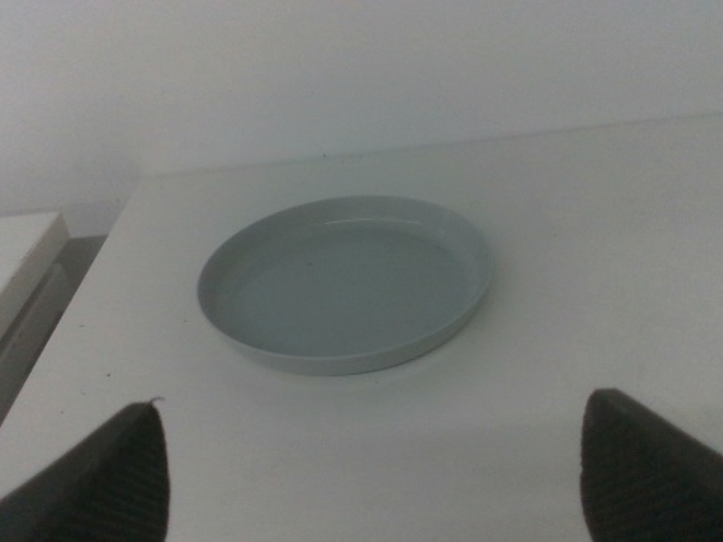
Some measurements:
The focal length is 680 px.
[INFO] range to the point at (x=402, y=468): 31.0 centimetres
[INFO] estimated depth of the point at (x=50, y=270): 55.0 centimetres
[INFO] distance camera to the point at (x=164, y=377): 38.1 centimetres
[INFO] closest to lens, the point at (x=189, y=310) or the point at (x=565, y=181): The point at (x=189, y=310)
